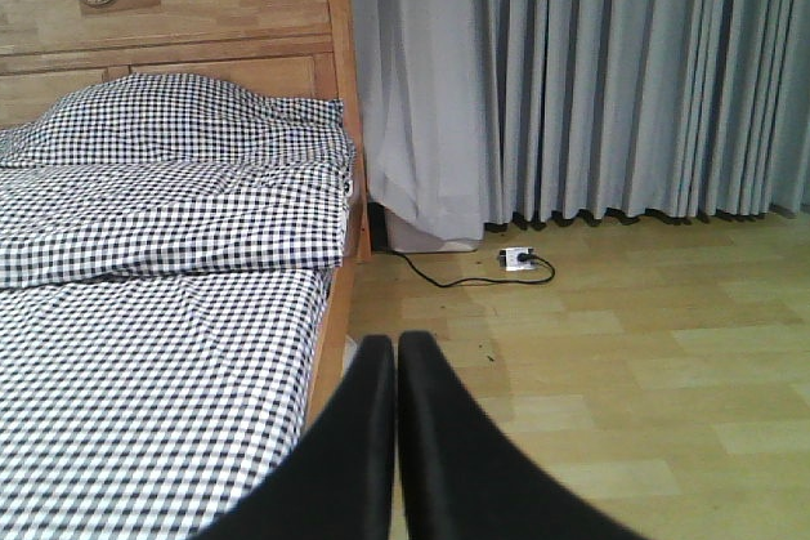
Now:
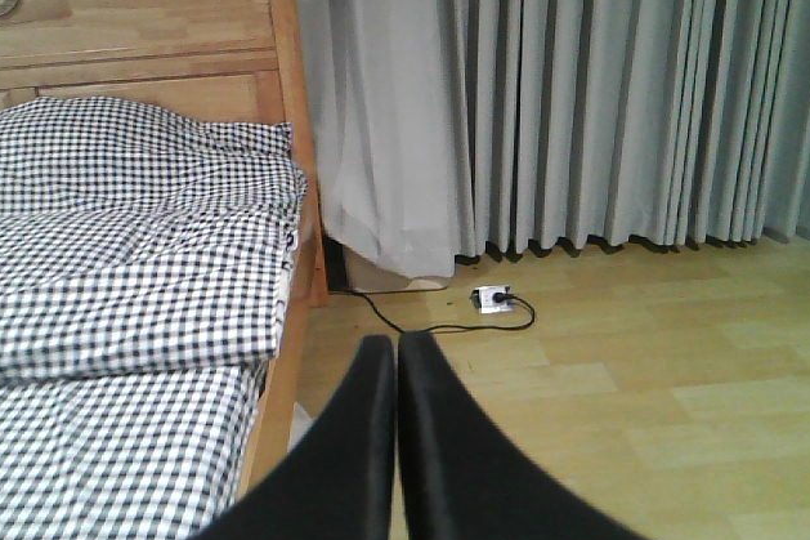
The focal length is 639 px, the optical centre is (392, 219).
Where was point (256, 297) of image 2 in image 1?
[325, 220]
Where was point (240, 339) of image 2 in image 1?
[314, 248]
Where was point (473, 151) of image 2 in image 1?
[502, 129]
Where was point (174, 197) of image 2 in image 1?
[248, 157]
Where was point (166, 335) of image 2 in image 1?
[259, 243]
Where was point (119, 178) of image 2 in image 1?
[202, 140]
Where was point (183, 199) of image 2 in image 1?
[255, 157]
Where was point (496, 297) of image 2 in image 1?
[520, 257]
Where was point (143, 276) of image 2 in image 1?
[238, 202]
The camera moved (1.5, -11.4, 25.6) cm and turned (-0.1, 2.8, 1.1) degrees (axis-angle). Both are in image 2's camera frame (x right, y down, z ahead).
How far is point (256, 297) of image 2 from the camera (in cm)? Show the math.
Match in image 1: (325, 220)
Lens distortion: small
Corrected for the turn = (325, 220) rotated by (0.1, -2.8, -1.1) degrees = (293, 220)
Parallax in y = 220 - 297 = -77 px
Pixels from centre = 220 - 219 = 1 px
Depth = (focal length * move down - pixels from centre * move ahead) / parallax = (639 * (-11.4) - 1 * 25.6) / (-77) = (-7284.6 - 25.6) / (-77) = -7310.2 / (-77) = 94.9 cm
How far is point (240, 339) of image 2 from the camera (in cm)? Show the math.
Match in image 1: (314, 248)
Lens distortion: small
Corrected for the turn = (314, 248) rotated by (0.1, -2.8, -1.1) degrees = (283, 249)
Parallax in y = 249 - 339 = -90 px
Pixels from centre = 249 - 219 = 30 px
Depth = (focal length * move down - pixels from centre * move ahead) / parallax = (639 * (-11.4) - 30 * 25.6) / (-90) = (-7284.6 - 768) / (-90) = -8052.6 / (-90) = 89.5 cm
